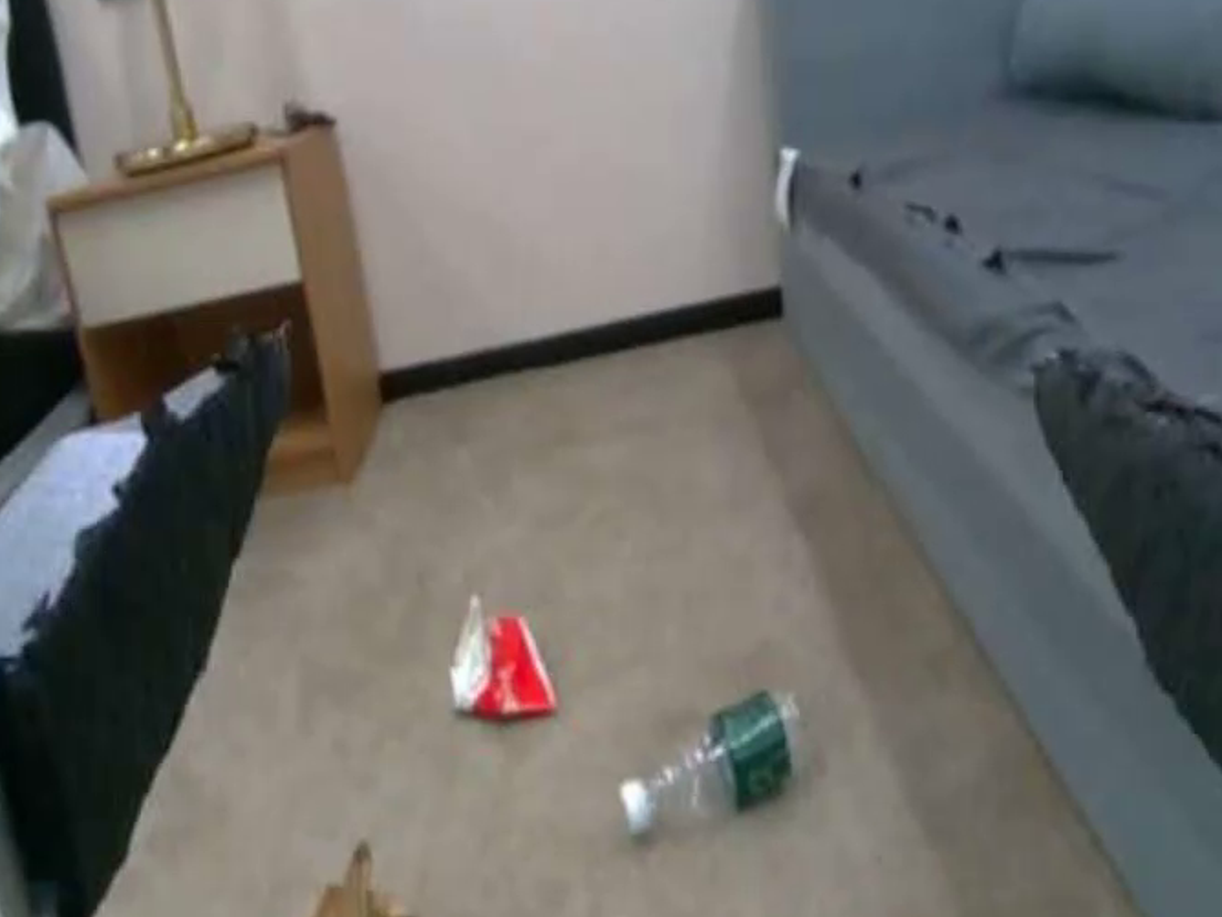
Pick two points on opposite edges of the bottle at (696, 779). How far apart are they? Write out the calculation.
True size ≈ 16.5 cm
Endpoints: (625, 815), (799, 728)
Size in the image = √((799 - 625)² + (815 - 728)²) = 195 px
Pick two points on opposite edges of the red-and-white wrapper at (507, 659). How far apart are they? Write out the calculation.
True size ≈ 9.9 cm
Endpoints: (454, 659), (540, 659)
Size in the image = 540 - 454 = 86 px
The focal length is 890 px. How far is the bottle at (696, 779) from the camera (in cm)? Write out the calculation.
Depth = focal length × true size / size in the image = 890 × 16.5 / 195 = 75.3 cm
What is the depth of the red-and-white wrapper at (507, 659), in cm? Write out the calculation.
Depth = focal length × true size / size in the image = 890 × 9.9 / 86 = 102.5 cm
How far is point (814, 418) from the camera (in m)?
1.389
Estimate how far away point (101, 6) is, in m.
1.665
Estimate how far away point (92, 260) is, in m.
1.415
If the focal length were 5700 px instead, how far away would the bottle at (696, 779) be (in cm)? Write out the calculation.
Depth = focal length × true size / size in the image = 5700 × 16.5 / 195 = 482.3 cm
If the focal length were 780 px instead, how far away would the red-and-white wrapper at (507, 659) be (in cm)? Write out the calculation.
Depth = focal length × true size / size in the image = 780 × 9.9 / 86 = 89.8 cm
